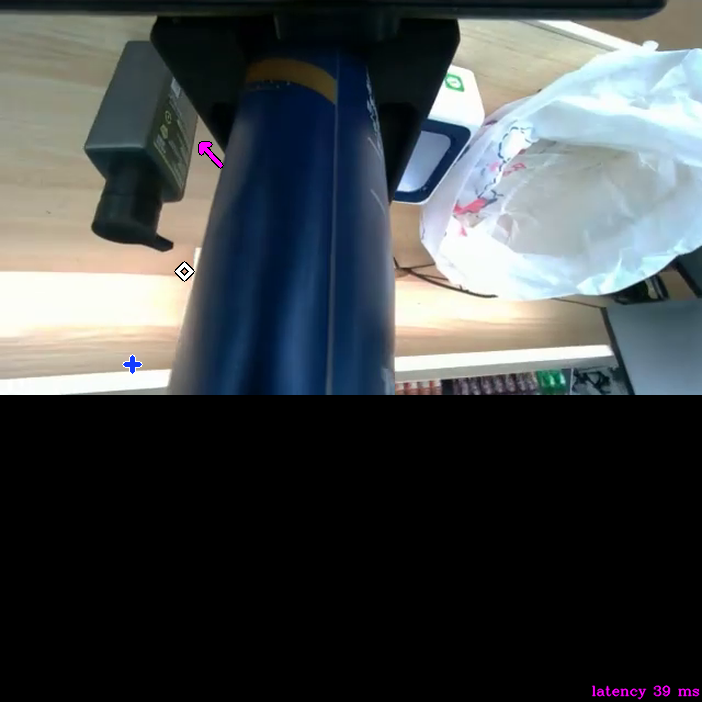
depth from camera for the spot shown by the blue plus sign It's 420 mm away.
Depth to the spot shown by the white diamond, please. 516 mm from the camera.
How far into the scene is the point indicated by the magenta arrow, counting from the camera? Looks like 300 mm.
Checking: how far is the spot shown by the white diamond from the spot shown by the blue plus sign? They're about 133 mm apart.
